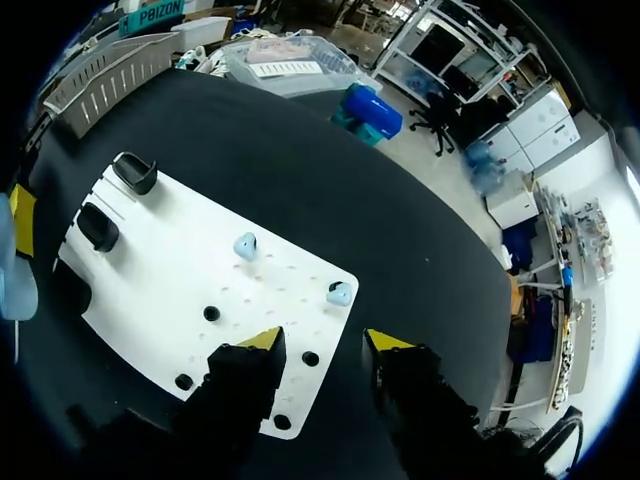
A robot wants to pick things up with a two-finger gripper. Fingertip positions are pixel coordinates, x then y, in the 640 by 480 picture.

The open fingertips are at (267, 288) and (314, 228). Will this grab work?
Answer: No

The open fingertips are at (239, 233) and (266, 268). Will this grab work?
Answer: Yes

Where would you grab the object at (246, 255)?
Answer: [[231, 238], [263, 271]]

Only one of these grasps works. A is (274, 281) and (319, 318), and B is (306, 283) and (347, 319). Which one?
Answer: B

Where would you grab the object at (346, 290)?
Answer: [[323, 275], [334, 321]]

